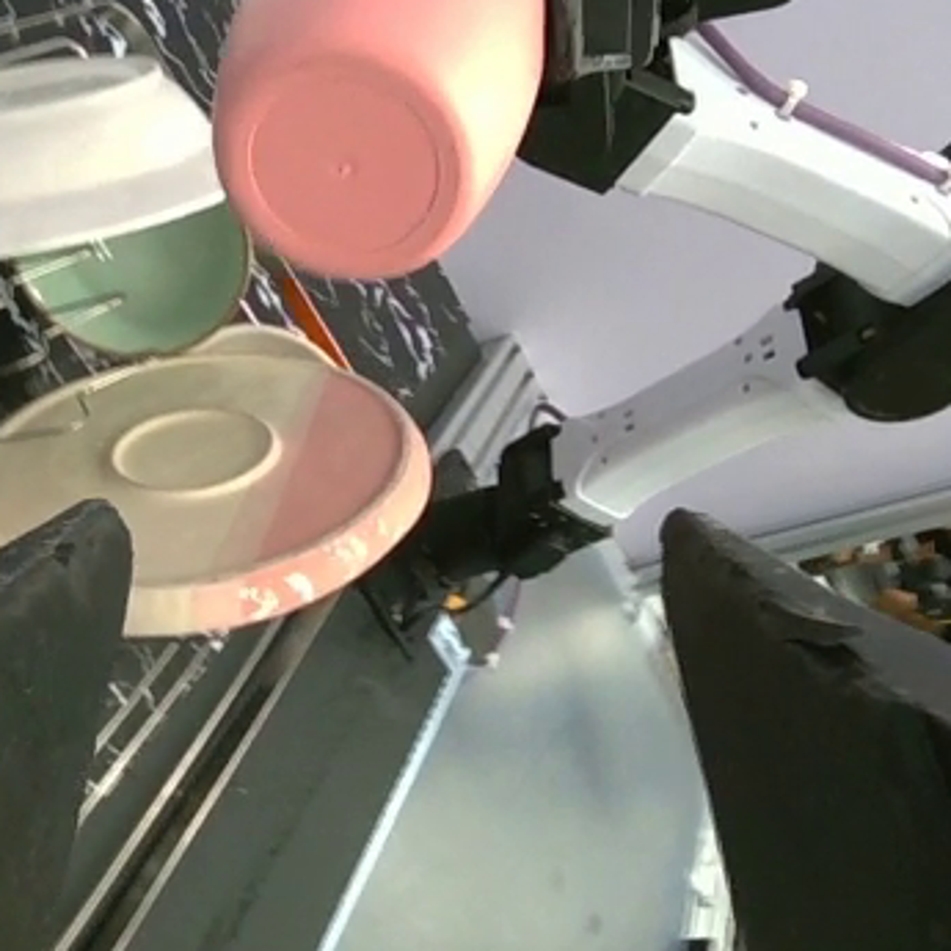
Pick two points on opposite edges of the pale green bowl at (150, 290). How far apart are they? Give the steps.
Real size ≈ 10.4 cm
Edges: (53, 319), (249, 264)
Size in pixels = √((249 − 53)² + (319 − 264)²) = 204 px
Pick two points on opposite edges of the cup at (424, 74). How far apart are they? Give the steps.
Real size ≈ 6.2 cm
Edges: (241, 7), (528, 112)
Size in pixels = √((528 − 241)² + (112 − 7)²) = 306 px
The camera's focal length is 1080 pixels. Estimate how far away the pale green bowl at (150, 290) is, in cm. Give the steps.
Distance = focal length × real size ÷ size in pixels = 1080 × 10.4 ÷ 204 = 55.1 cm
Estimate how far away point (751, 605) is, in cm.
10.8
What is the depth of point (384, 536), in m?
0.43
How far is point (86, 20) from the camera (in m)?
0.70
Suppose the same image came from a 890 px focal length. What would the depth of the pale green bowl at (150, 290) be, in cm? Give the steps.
Distance = focal length × real size ÷ size in pixels = 890 × 10.4 ÷ 204 = 45.4 cm
